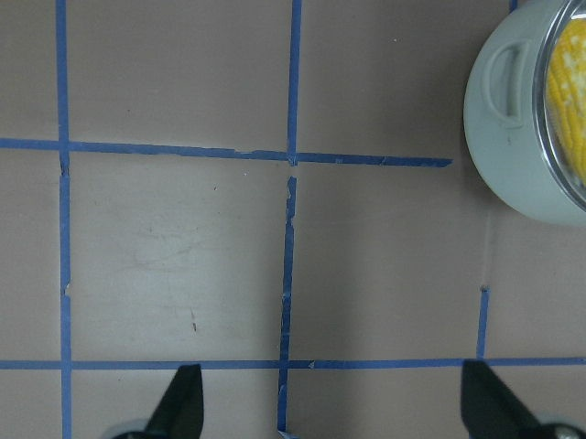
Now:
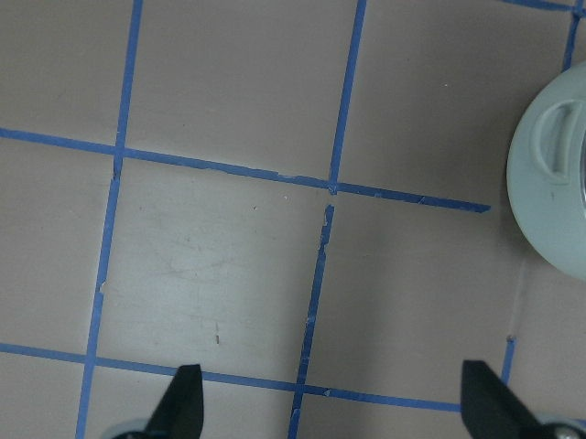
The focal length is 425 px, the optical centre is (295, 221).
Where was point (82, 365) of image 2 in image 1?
[59, 371]
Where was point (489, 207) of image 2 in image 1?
[450, 160]
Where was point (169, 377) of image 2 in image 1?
[152, 372]
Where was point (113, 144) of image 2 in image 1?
[56, 138]
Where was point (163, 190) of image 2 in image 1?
[116, 182]
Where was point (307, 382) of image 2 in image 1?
[290, 358]
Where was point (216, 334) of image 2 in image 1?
[192, 322]
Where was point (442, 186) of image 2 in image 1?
[402, 144]
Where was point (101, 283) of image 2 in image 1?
[65, 286]
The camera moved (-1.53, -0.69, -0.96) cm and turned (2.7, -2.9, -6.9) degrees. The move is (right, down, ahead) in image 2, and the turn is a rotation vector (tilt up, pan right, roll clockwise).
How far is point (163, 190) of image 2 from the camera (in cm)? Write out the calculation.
Same point in image 1: (116, 182)
Lens distortion: small
Without the rotation = (116, 182) rotated by (-2.7, 2.9, 6.9) degrees = (146, 183)
Parallax in x = 146 - 163 = -17 px
Pixels from centre = 146 - 295 = -149 px
Depth = (focal length × move right - pixels from centre × move ahead) / parallax = (425 × (-1.53) - (-149) × (-0.96)) / (-17) = (-650.25 - 143.04) / (-17) = -793.29 / (-17) = 46.7 cm
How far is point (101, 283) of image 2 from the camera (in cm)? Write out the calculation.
Same point in image 1: (65, 286)
Lens distortion: small
Without the rotation = (65, 286) rotated by (-2.7, 2.9, 6.9) degrees = (83, 278)
Parallax in x = 83 - 101 = -18 px
Pixels from centre = 83 - 295 = -212 px
Depth = (focal length × move right - pixels from centre × move ahead) / parallax = (425 × (-1.53) - (-212) × (-0.96)) / (-18) = (-650.25 - 203.52) / (-18) = -853.77 / (-18) = 47.4 cm
